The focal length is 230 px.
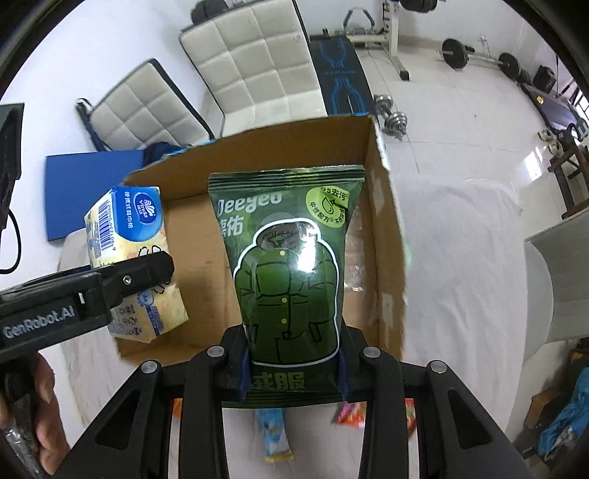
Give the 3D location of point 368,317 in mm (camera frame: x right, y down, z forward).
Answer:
(79, 75, 229)

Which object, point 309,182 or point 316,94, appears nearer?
point 309,182

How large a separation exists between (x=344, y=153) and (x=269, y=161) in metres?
0.081

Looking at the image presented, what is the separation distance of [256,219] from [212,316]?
22.7 centimetres

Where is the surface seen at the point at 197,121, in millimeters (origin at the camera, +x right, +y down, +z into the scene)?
(-361, -468, 680)

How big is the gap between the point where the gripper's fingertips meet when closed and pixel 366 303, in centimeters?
13.0

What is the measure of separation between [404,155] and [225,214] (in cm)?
105.7

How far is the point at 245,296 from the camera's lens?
73 mm

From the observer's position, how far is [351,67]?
2.890 feet

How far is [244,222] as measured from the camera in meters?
0.073

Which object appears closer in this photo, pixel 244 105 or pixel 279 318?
pixel 279 318

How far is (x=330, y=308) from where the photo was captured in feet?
0.244

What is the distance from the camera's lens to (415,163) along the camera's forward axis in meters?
0.875

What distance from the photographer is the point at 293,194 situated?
0.244 feet

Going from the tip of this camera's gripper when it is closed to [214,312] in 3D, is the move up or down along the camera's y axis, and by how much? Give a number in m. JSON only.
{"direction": "down", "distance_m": 0.042}

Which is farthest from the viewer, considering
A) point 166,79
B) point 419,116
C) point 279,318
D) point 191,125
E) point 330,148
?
point 419,116

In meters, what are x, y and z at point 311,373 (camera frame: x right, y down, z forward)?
(0.006, 0.046, 0.075)

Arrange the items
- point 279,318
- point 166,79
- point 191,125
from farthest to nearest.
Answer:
1. point 191,125
2. point 166,79
3. point 279,318

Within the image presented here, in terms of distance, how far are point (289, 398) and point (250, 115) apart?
0.809 m

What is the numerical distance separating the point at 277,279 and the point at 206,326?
0.233 m

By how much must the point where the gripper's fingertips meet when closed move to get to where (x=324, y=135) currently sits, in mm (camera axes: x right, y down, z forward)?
(27, -144, 64)

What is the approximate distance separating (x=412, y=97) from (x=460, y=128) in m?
0.316

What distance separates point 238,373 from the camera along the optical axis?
2.57 inches

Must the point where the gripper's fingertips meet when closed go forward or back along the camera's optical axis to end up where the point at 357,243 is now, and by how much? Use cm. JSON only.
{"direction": "forward", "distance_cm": 11.5}

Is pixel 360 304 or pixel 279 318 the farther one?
pixel 360 304

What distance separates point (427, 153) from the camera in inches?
34.14

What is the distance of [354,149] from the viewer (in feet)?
0.689
